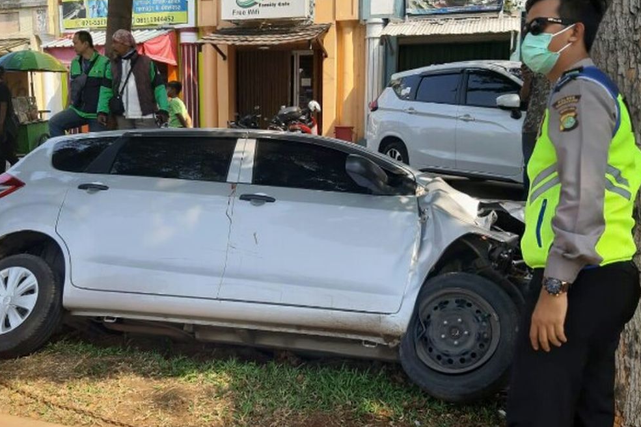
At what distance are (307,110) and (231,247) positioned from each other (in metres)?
7.67

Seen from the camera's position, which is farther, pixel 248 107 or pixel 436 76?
pixel 248 107

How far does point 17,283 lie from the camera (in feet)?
13.9

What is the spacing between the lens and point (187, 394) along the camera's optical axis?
3837 millimetres

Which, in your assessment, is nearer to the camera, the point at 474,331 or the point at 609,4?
the point at 609,4

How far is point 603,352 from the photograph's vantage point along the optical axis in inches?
87.3

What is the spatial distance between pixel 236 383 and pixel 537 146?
2.43 meters

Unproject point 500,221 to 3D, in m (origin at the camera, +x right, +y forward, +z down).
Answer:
(1.05, 3.95, 0.05)

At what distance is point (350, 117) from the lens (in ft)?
51.4

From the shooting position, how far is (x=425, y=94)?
9.21m

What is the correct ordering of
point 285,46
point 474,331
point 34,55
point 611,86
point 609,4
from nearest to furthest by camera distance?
point 611,86 < point 609,4 < point 474,331 < point 34,55 < point 285,46

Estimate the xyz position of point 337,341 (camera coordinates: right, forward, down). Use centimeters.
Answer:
(10, 396, 76)

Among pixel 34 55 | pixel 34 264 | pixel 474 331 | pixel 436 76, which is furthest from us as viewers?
pixel 34 55

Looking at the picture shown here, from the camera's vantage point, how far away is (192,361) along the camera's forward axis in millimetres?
4271

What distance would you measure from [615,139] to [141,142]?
3235mm

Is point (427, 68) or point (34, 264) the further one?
point (427, 68)

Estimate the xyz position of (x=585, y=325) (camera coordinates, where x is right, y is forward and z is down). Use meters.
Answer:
(0.82, 2.10, 0.35)

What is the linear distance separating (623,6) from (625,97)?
0.38 meters

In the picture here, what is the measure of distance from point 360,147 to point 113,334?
7.12 ft

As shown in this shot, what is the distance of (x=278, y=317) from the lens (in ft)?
12.6

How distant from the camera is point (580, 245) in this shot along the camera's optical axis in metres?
1.95

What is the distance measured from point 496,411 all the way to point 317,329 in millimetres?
1054

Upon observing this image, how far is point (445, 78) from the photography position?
902 cm
